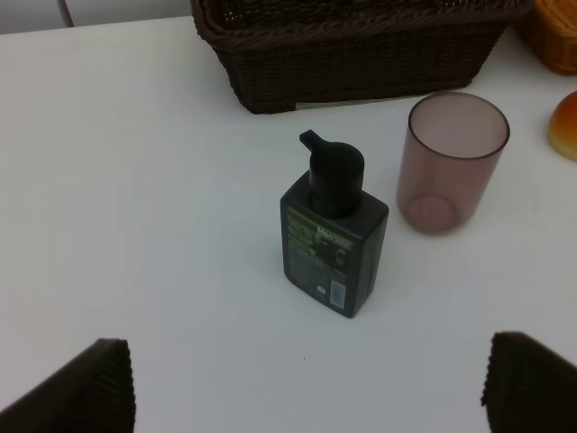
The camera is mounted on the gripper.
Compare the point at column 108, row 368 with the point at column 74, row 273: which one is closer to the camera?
The point at column 108, row 368

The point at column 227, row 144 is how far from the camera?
0.516 m

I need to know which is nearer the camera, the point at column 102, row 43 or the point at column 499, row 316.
The point at column 499, row 316

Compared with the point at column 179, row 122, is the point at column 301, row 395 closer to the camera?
Yes

